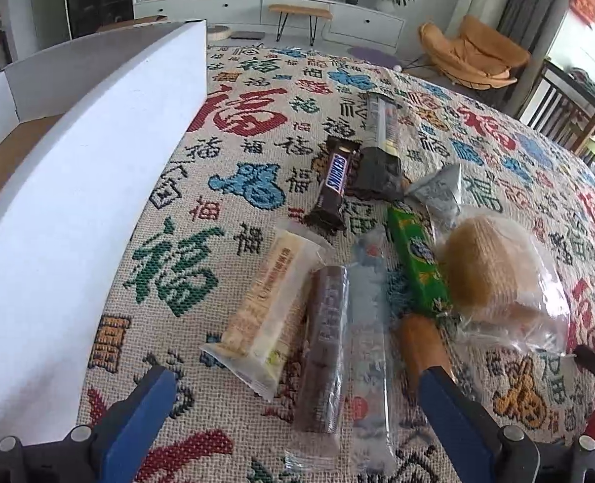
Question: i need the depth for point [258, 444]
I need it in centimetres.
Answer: ~12.6 centimetres

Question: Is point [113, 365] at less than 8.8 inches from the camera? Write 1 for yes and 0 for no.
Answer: 1

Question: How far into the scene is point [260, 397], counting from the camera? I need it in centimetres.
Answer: ~14.2 centimetres

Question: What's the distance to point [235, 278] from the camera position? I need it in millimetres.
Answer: ~182 millimetres

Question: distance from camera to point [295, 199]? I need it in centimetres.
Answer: ~23.2 centimetres

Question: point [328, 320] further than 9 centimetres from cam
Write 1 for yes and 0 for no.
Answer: 1

